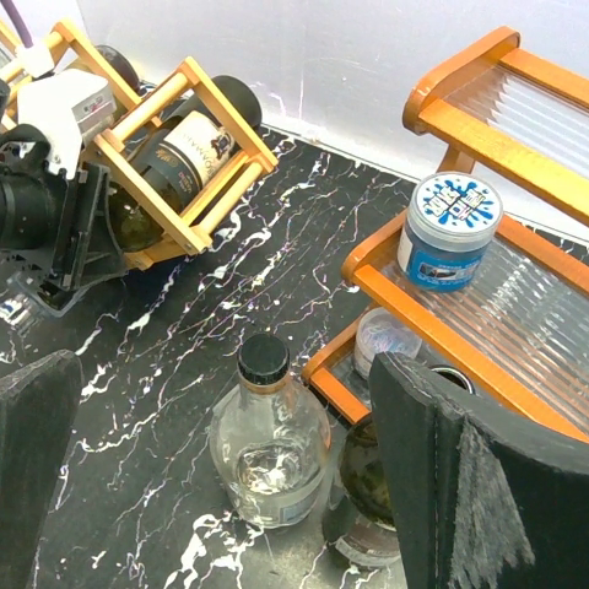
Please identify whether the labelled bottle at (269, 428) or the dark bottle at (358, 530) is farther from the gripper's fingertips. -> the dark bottle
For lining up with the black cap at (265, 350), which lateral direction is correct for the gripper? -> right
Which direction on screen, down or up, brings the dark bottle at (358, 530) to the black cap at (265, 350)? -> up
Looking at this image, if the gripper moves 0.05m forward, will the fingertips stop short of the black cap at (265, 350)? Reply YES or NO. -> YES
